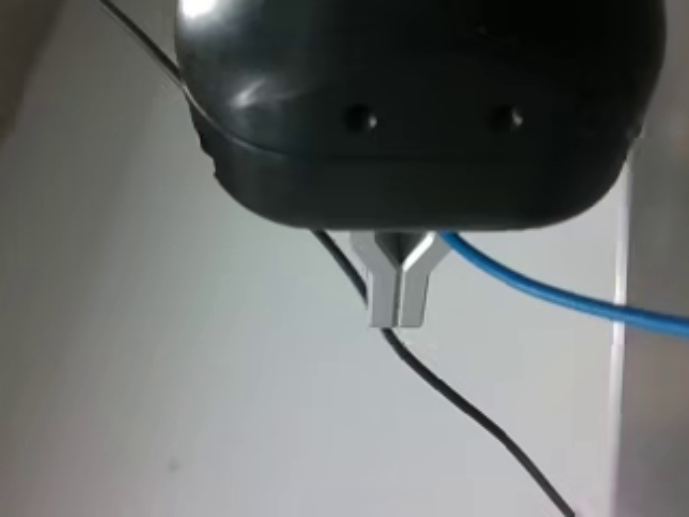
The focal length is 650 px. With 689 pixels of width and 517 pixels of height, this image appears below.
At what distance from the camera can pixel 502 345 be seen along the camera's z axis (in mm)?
993

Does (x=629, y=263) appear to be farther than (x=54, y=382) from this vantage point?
No

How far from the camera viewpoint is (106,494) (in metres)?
1.250

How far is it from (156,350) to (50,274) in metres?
0.507

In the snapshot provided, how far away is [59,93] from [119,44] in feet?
0.864

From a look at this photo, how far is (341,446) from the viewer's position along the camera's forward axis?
105.1cm

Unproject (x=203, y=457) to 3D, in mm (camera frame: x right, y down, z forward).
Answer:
(-255, 360, 1177)

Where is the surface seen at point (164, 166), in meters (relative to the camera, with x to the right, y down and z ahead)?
(-0.448, -0.228, 1.645)

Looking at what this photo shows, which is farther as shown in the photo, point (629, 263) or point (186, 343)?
point (186, 343)

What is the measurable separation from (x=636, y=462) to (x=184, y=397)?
1123 mm

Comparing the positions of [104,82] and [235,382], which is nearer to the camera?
[235,382]

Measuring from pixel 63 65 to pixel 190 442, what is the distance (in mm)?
1549

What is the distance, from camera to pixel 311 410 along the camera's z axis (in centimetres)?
110.9

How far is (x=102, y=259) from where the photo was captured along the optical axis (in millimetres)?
1603

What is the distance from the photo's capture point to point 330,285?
3.954 ft

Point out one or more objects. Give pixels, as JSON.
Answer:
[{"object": "thin black wire", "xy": [472, 412]}]

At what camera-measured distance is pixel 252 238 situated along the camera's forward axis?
53.81 inches

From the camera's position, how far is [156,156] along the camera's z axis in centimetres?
169.1
